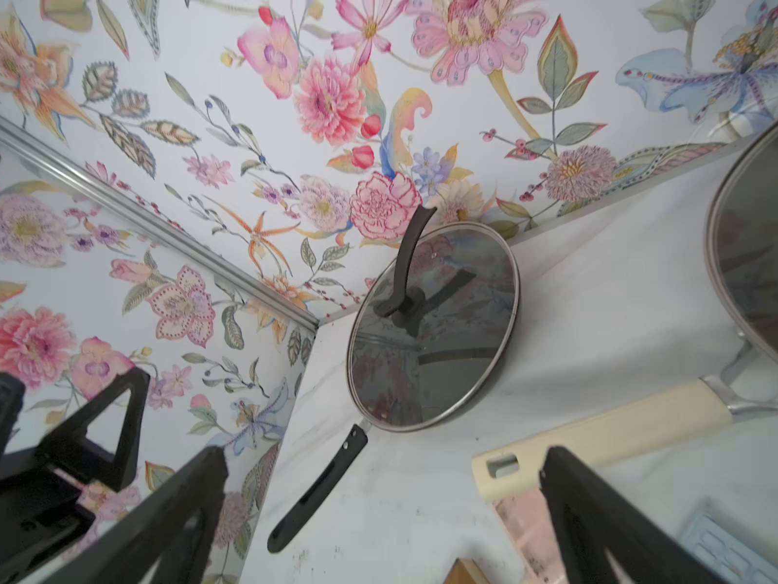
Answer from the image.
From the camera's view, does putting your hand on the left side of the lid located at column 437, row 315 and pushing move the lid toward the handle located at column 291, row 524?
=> no
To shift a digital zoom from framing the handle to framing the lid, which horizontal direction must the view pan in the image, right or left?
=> right
